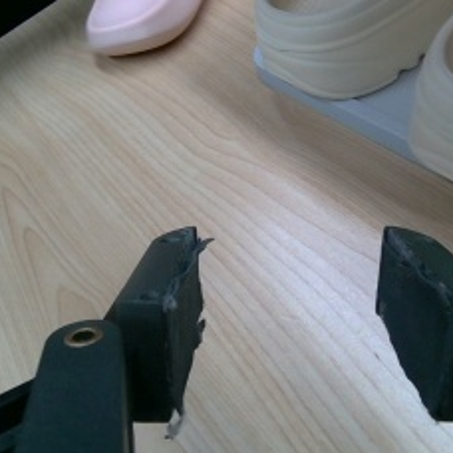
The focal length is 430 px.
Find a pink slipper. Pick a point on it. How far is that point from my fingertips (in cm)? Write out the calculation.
Where the fingertips would meet: pixel (289, 263), depth ≈ 11.2 cm
Pink slipper: pixel (132, 24), depth ≈ 32.1 cm
Forward = object depth − fingertip depth = 32.1 − 11.2 = 20.9 cm
Right of the fingertips ≈ -10.1 cm
Down from the fingertips ≈ -16.6 cm
Straight-line distance = √(forward² + right² + down²) = √(20.9² + (-10.1)² + (-16.6)²) = 28.5 cm
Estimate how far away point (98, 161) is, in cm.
28.5
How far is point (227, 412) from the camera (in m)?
0.179
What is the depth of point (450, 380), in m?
0.075
